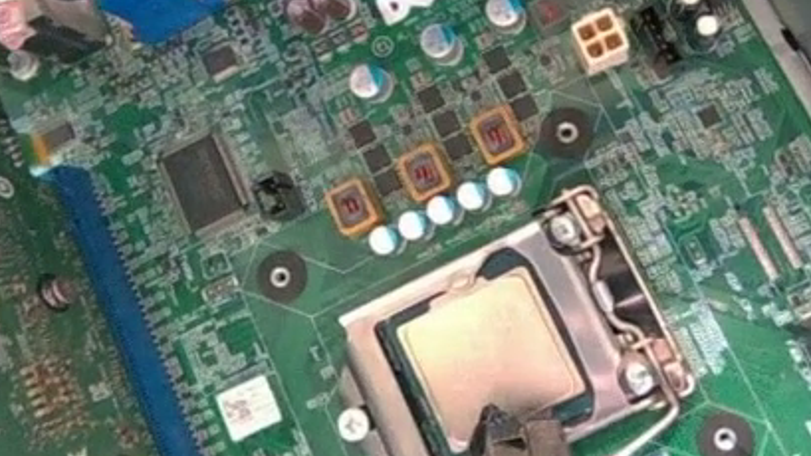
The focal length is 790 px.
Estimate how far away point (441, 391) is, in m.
0.17
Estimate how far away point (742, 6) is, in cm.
18.2
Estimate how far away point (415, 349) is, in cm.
17.4
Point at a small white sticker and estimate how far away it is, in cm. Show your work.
Position in the image: (250, 409)
Edge pixels: (224, 419), (273, 397)
Apparent size = √((273 − 224)² + (419 − 397)²) = 54 px
Actual size ≈ 1.3 cm
Depth = focal length × actual size / apparent size = 790 × 1.3 / 54 = 19.0 cm
